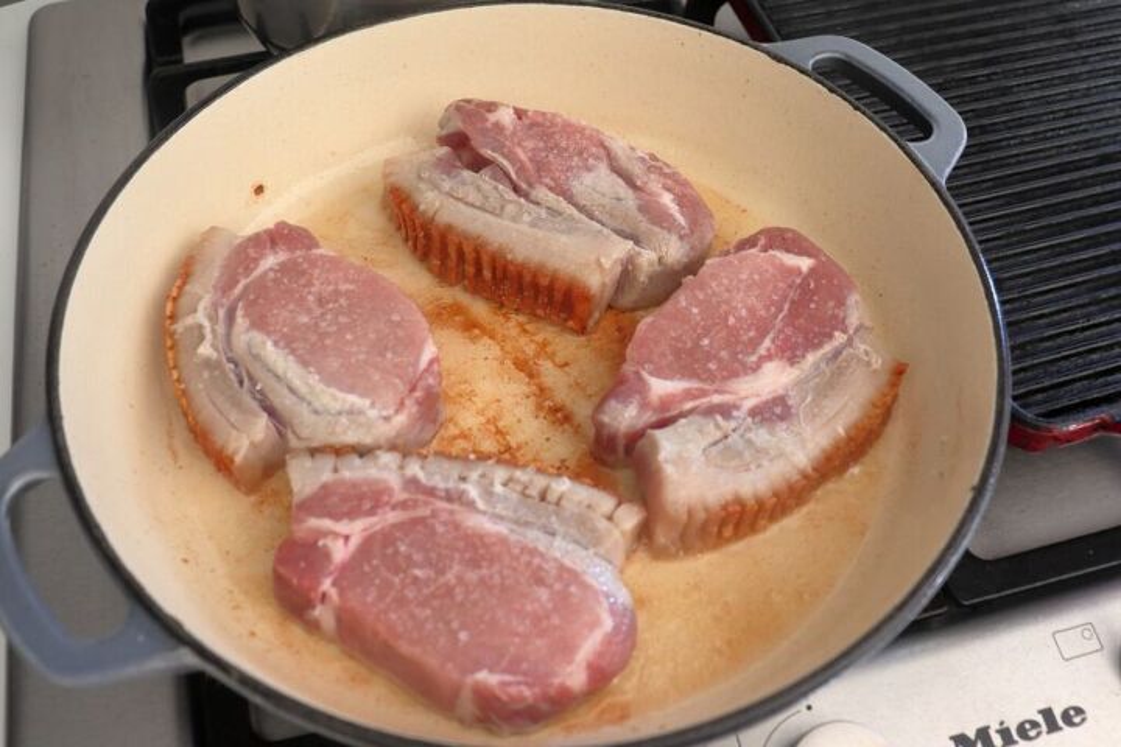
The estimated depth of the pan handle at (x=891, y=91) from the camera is 586 mm.
